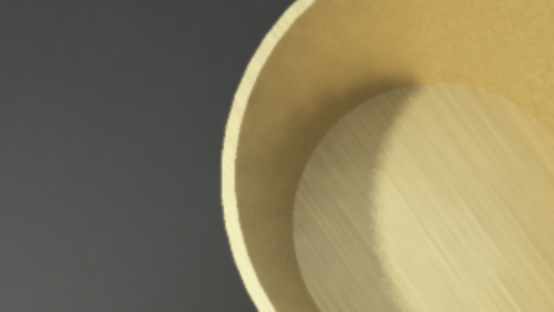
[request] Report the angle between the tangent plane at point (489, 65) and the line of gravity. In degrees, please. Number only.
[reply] 12
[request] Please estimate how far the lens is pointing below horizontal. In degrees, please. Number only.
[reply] 76
